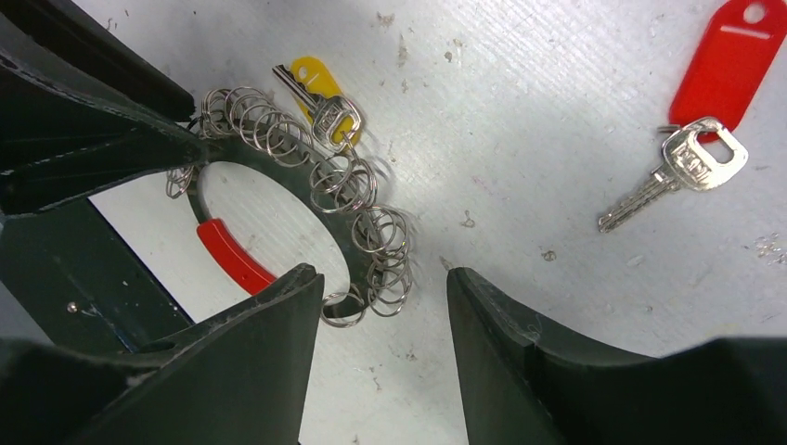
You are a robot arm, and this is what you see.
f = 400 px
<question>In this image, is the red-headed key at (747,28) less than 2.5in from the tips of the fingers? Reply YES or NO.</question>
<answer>NO</answer>
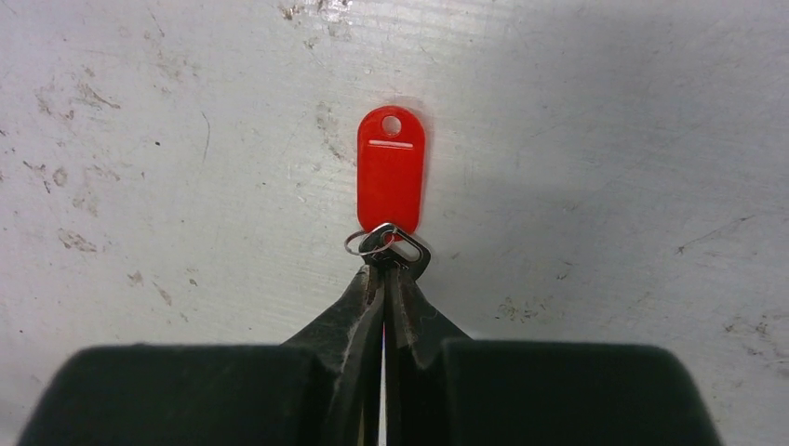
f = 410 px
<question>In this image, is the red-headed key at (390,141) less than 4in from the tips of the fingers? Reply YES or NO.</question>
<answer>YES</answer>
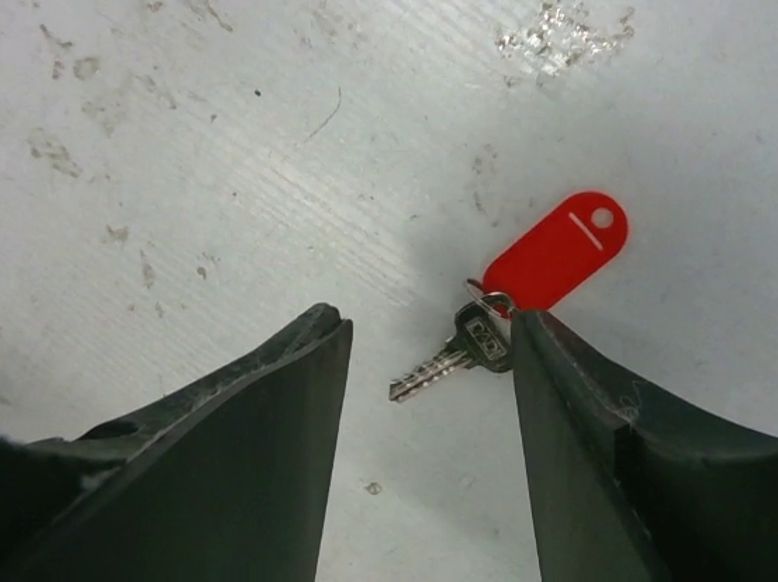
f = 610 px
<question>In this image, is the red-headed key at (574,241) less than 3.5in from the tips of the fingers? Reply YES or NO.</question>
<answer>YES</answer>
